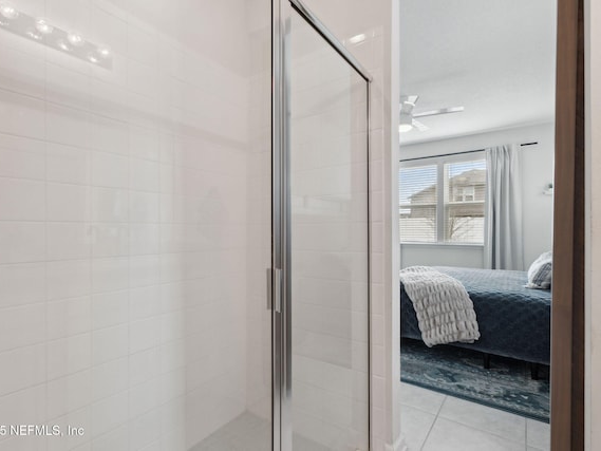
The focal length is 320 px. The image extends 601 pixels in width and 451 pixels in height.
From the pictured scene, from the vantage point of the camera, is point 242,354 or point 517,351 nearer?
point 242,354

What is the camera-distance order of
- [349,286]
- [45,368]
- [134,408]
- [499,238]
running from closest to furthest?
[45,368] → [134,408] → [349,286] → [499,238]

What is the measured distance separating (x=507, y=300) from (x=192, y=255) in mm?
2416

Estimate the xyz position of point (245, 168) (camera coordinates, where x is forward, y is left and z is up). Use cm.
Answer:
(123, 21, 22)

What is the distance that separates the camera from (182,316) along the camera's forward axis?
4.24ft

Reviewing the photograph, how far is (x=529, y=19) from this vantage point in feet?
7.51

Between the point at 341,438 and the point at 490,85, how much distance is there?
3.58 m

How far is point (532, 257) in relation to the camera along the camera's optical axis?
4609mm

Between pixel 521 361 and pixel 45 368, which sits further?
pixel 521 361

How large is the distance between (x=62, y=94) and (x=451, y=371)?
2.95m

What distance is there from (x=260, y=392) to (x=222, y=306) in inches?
14.0

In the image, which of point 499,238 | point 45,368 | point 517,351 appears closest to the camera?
point 45,368

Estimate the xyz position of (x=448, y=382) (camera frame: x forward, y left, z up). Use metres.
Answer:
(2.36, -1.10, -1.18)

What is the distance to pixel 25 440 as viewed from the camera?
3.05 ft

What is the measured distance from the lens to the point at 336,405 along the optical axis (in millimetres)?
1377

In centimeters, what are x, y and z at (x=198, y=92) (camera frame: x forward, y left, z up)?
(133, 42, 55)

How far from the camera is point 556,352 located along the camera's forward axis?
1283 mm

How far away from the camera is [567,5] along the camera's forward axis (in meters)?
1.27

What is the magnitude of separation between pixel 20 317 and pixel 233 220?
2.29 feet

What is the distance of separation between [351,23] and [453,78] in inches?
81.9

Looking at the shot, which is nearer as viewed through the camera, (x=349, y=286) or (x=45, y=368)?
(x=45, y=368)

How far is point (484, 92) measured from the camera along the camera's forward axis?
3505mm

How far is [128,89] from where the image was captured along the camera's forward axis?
117 centimetres
